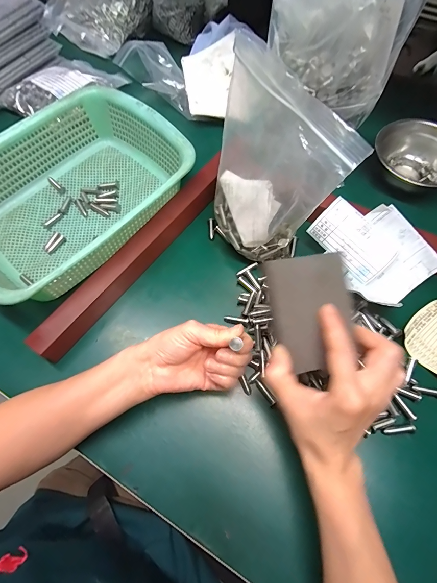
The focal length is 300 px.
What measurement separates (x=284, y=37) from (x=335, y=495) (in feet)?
1.466

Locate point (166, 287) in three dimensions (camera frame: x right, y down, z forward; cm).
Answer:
(-6.8, -0.5, 39.1)

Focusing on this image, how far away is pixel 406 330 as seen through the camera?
34.7cm

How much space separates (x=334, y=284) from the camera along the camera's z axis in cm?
25.5

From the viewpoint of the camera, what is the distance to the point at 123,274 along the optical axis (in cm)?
35.4

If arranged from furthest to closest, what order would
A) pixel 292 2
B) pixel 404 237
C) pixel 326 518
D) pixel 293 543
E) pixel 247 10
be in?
1. pixel 247 10
2. pixel 404 237
3. pixel 292 2
4. pixel 293 543
5. pixel 326 518

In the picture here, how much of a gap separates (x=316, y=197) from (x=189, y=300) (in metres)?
0.206

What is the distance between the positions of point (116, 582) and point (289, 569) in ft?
0.469

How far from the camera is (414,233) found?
0.360 m

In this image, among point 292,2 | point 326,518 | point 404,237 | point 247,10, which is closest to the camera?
point 326,518

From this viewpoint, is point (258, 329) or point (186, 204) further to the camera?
point (186, 204)

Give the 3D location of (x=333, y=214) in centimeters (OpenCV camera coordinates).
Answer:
(14.2, -9.4, 36.4)

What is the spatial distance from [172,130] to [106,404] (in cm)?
33.0

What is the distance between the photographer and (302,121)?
234 mm

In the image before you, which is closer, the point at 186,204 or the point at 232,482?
the point at 232,482

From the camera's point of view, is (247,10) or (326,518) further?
(247,10)

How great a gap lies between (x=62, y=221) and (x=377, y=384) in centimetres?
43.0

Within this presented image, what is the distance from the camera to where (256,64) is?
24.8 centimetres

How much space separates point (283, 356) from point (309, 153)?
0.166m

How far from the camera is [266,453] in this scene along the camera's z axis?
29.8 centimetres

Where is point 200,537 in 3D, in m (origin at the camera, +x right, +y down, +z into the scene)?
(-0.017, 0.228, 0.274)

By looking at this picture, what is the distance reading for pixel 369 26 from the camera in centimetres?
28.3

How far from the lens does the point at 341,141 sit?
0.722 ft
